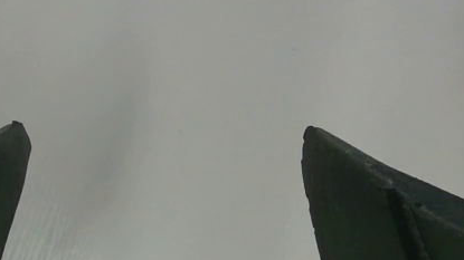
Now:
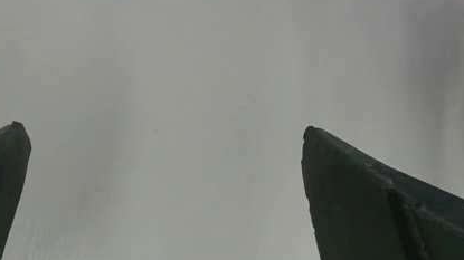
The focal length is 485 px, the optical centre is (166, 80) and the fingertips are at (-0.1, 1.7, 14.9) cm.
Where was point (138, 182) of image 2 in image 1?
[154, 183]
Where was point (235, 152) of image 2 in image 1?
[256, 157]
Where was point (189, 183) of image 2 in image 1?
[207, 186]
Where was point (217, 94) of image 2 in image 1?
[241, 98]
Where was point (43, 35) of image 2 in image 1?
[61, 31]
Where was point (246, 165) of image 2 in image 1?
[267, 171]
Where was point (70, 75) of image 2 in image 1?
[87, 73]
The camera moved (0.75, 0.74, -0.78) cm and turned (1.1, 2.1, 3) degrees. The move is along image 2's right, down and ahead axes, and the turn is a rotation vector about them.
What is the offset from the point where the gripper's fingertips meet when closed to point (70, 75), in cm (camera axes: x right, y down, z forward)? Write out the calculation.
In image 1: (87, 73)
Lens distortion: too large to triangulate
Depth by eye ≈ 33.5 cm
Right of the camera = (x − centre x) × depth ÷ focal length = (70 − 166) × 33.5 ÷ 485 = -6.6 cm
Down from the camera = (y − centre y) × depth ÷ focal length = (75 − 80) × 33.5 ÷ 485 = -0.3 cm
Offset = (right, down, depth) − fingertips = (-6.6, -0.3, 33.5) − (-0.1, 1.7, 14.9) = (-6.5, -2.0, 18.6) cm
If I closed now, would that point be between the fingertips? no
